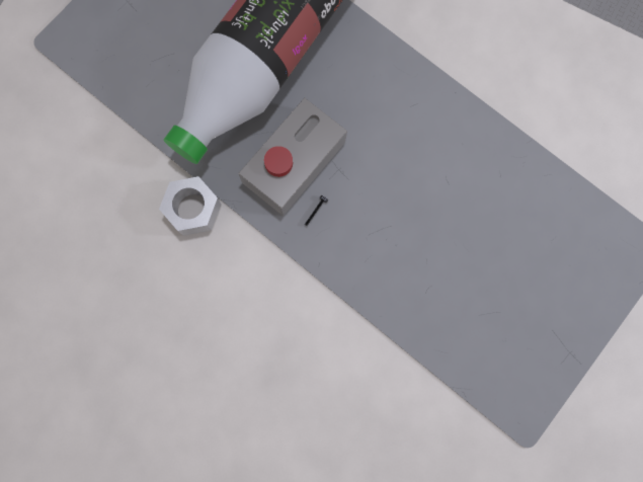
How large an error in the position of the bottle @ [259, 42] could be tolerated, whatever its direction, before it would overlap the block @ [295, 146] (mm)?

17

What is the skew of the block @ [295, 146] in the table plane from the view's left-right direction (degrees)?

51

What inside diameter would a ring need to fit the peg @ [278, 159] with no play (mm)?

21

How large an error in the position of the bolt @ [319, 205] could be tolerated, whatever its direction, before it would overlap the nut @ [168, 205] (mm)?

68

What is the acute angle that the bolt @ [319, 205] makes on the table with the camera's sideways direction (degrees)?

56

